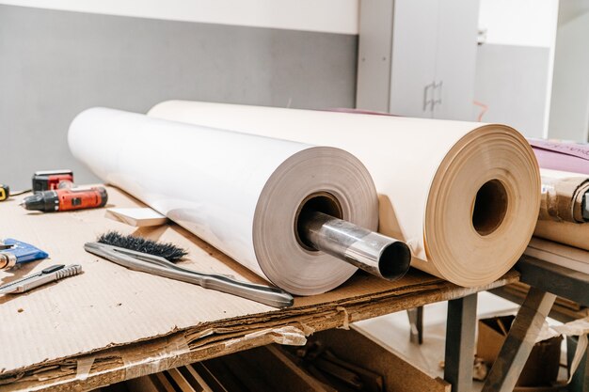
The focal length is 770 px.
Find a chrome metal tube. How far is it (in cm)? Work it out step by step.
Position in the image: (355, 244)
Edges: (298, 222), (408, 266)
Size in the image = √((408 − 298)² + (266 − 222)²) = 118 px
True size ≈ 15.3 cm
Distance from the camera = focal length × true size / size in the image = 770 × 15.3 / 118 = 99.8 cm
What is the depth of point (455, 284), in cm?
111.4
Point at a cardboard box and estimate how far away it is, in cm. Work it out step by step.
Position in the image: (536, 359)
Edges: (479, 329), (557, 372)
Size in the image = √((557 − 479)² + (372 − 329)²) = 89 px
True size ≈ 20.7 cm
Distance from the camera = focal length × true size / size in the image = 770 × 20.7 / 89 = 179.1 cm
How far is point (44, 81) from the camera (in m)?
2.211
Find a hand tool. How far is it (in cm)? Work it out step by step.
Position in the image: (189, 275)
Edges: (84, 245), (293, 302)
Size in the image = √((293 − 84)² + (302 − 245)²) = 217 px
True size ≈ 30.7 cm
Distance from the camera = focal length × true size / size in the image = 770 × 30.7 / 217 = 108.9 cm
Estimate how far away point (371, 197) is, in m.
1.122
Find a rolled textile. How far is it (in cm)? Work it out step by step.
Position in the image: (419, 180)
Edges: (159, 103), (532, 225)
Size in the image = √((532 − 159)² + (225 − 103)²) = 392 px
True size ≈ 57.3 cm
Distance from the camera = focal length × true size / size in the image = 770 × 57.3 / 392 = 112.6 cm
